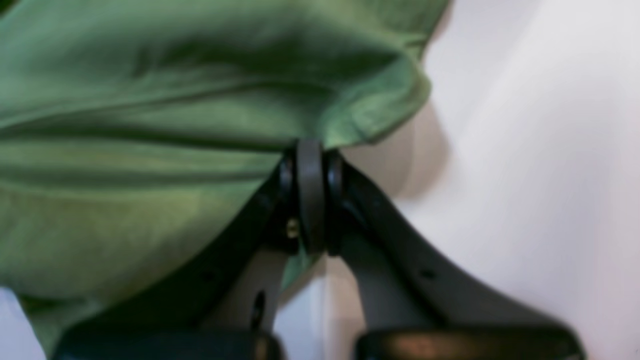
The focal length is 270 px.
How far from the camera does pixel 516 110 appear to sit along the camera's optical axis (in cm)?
13.0

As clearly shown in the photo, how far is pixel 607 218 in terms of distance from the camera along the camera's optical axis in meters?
0.143

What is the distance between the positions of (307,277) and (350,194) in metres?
0.056

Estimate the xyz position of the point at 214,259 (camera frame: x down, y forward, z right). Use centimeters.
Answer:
(1.8, 6.2, -2.4)

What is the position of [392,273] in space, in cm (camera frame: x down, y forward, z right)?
(2.1, 6.3, 1.6)

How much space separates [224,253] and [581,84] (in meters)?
0.179

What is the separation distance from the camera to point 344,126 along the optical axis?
0.361 feet

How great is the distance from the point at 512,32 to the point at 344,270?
13.6 centimetres

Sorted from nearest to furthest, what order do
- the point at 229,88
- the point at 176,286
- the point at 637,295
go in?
the point at 176,286 < the point at 229,88 < the point at 637,295

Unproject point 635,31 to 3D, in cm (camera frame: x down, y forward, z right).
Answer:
(-7.7, 13.7, 16.2)

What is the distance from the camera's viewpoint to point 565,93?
0.437 feet

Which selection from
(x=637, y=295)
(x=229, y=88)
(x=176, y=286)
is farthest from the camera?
(x=637, y=295)

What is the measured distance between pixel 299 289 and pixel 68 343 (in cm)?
9.4

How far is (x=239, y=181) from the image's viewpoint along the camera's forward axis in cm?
11.6

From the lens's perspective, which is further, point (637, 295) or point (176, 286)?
point (637, 295)

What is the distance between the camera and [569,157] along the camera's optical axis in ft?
0.447

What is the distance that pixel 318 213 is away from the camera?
93 millimetres

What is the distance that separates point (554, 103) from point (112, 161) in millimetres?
202

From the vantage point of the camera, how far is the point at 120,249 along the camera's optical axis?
0.109 metres

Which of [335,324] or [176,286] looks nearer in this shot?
[176,286]

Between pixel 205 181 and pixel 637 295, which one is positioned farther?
pixel 637 295

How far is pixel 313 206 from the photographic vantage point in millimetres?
91
